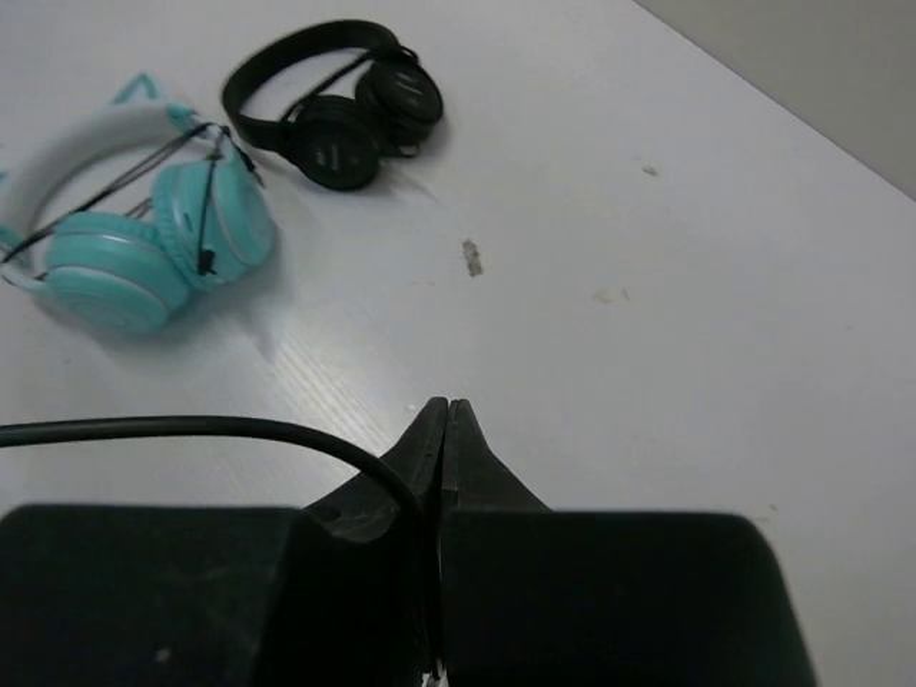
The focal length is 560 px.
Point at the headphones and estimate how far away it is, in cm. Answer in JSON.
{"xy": [335, 136], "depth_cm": 39.2}
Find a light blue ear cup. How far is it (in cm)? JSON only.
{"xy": [112, 275], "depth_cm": 32.7}
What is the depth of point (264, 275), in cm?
40.6
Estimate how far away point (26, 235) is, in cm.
40.8
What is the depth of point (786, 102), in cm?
48.1
